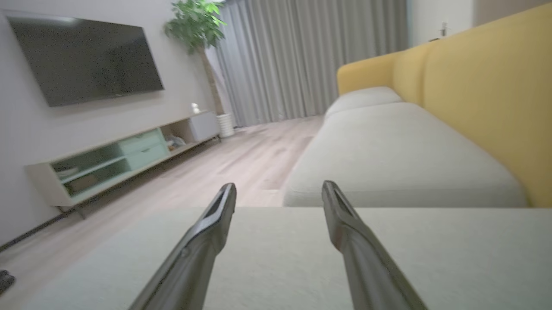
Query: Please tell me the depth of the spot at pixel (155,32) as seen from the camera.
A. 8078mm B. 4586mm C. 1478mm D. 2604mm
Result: D. 2604mm
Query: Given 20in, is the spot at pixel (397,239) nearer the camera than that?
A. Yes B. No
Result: A. Yes
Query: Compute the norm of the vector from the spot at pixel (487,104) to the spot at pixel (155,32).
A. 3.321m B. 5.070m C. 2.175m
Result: A. 3.321m
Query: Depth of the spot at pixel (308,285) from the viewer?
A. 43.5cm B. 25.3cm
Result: B. 25.3cm
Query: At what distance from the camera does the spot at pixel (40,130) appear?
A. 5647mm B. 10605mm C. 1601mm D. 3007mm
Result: C. 1601mm
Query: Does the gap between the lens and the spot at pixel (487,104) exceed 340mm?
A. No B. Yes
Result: B. Yes
